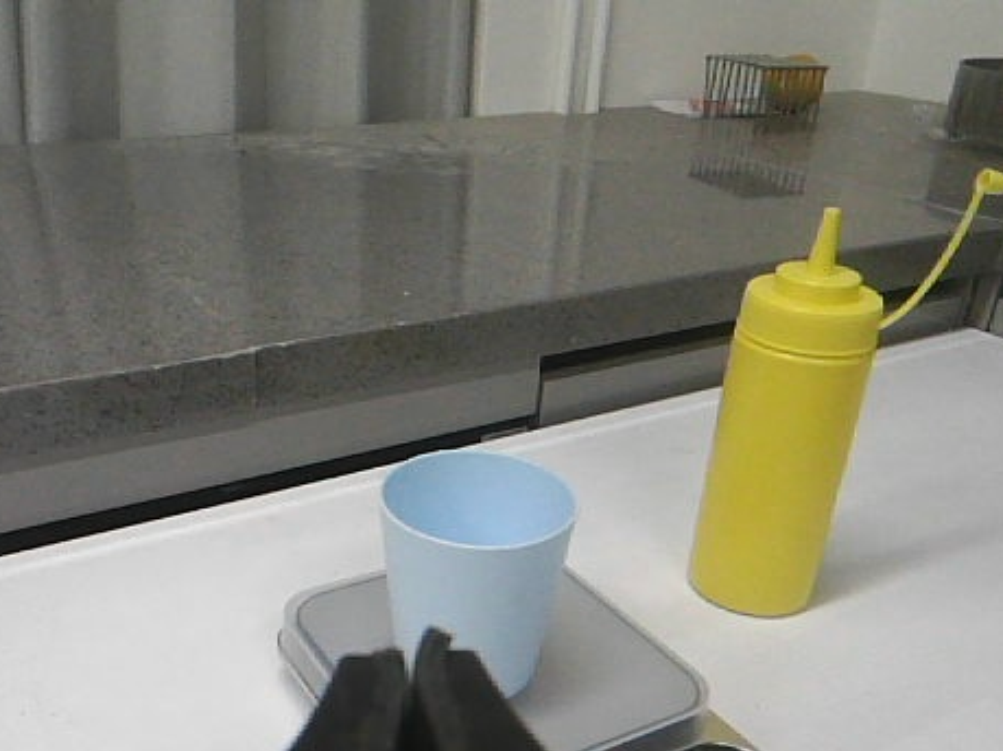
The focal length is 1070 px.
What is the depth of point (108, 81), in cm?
117.5
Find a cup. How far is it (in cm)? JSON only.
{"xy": [475, 522], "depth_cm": 45.0}
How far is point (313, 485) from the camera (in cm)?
66.1
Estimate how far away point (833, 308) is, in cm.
48.7
